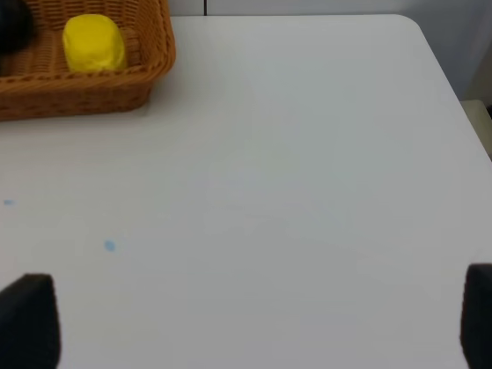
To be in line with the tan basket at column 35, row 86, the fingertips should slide 18.5 centimetres left.
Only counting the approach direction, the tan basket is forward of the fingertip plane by 35.9 centimetres.
